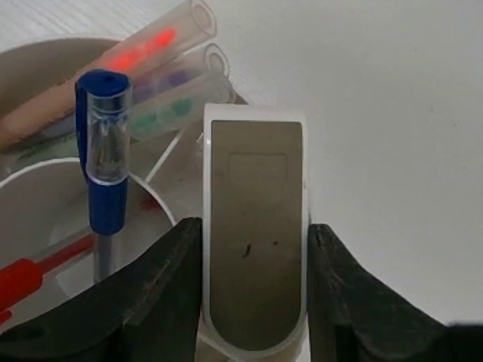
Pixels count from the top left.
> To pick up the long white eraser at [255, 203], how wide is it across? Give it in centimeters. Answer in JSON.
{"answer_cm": 2.5}
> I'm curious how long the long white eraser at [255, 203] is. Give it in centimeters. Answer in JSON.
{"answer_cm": 5.9}
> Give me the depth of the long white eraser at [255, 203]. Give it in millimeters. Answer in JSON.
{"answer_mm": 130}
